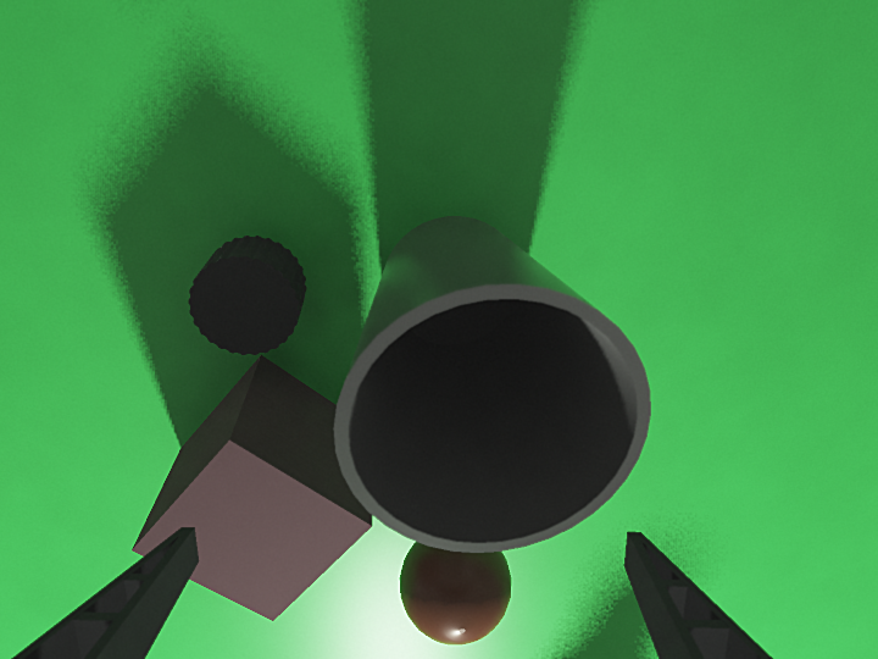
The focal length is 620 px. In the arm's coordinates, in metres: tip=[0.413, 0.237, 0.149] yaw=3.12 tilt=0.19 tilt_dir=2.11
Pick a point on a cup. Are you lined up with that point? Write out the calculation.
Cup: at (485, 396)
Going straight down, the gripper lands at: (401, 393)
Offset right in the picture ≈ 0.025 m
Offset up in the picture ≈ 0.018 m
Picture right, in the arm's axes = (cos(yaw), sin(yaw)) = (cos(3.12), sin(3.12)) = (-1.000, 0.022)
Picture up, in the arm's axes = (-sin(yaw), cos(yaw)) = (-0.022, -1.000)
Move = offset right × picture right + offset up × picture up = 0.025 × (-1.000, 0.022) + 0.018 × (-0.022, -1.000) = (-0.025, -0.017) m
New position = tip + move = (0.413, 0.237) + (-0.025, -0.017) = (0.388, 0.220) m
Distance to move = √((-0.025)² + (-0.017)²) = 0.030 m
Lined up (within 0.02 m)? 0.030 ≥ 0.02, so no
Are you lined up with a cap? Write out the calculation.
Cap: at (248, 295)
Going straight down, the gripper lands at: (401, 393)
Offset right in the picture ≈ -0.044 m
Offset up in the picture ≈ 0.048 m
Picture right, in the arm's axes = (cos(yaw), sin(yaw)) = (cos(3.12), sin(3.12)) = (-1.000, 0.022)
Picture up, in the arm's axes = (-sin(yaw), cos(yaw)) = (-0.022, -1.000)
Move = offset right × picture right + offset up × picture up = -0.044 × (-1.000, 0.022) + 0.048 × (-0.022, -1.000) = (0.043, -0.049) m
New position = tip + move = (0.413, 0.237) + (0.043, -0.049) = (0.456, 0.188) m
Distance to move = √(0.043² + (-0.049)²) = 0.065 m
Lined up (within 0.02 m)? 0.065 ≥ 0.02, so no
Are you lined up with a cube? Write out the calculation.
Cube: at (261, 493)
Going straight down, the gripper lands at: (401, 393)
Offset right in the picture ≈ -0.042 m
Offset up in the picture ≈ -0.001 m
Picture right, in the arm's axes = (cos(yaw), sin(yaw)) = (cos(3.12), sin(3.12)) = (-1.000, 0.022)
Picture up, in the arm's axes = (-sin(yaw), cos(yaw)) = (-0.022, -1.000)
Move = offset right × picture right + offset up × picture up = -0.042 × (-1.000, 0.022) + (-0.001) × (-0.022, -1.000) = (0.042, 0.000) m
New position = tip + move = (0.413, 0.237) + (0.042, 0.000) = (0.455, 0.237) m
Distance to move = √(0.042² + 0.000²) = 0.042 m
Lined up (within 0.02 m)? 0.042 ≥ 0.02, so no
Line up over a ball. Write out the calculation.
Ball: at (455, 592)
Going straight down, the gripper lands at: (401, 393)
Offset right in the picture ≈ 0.015 m
Offset up in the picture ≈ -0.059 m
Picture right, in the arm's axes = (cos(yaw), sin(yaw)) = (cos(3.12), sin(3.12)) = (-1.000, 0.022)
Picture up, in the arm's axes = (-sin(yaw), cos(yaw)) = (-0.022, -1.000)
Move = offset right × picture right + offset up × picture up = 0.015 × (-1.000, 0.022) + (-0.059) × (-0.022, -1.000) = (-0.014, 0.059) m
New position = tip + move = (0.413, 0.237) + (-0.014, 0.059) = (0.399, 0.296) m
Distance to move = √((-0.014)² + 0.059²) = 0.061 m
Lined up before moving (within 0.02 m)? 0.061 ≥ 0.02, so no
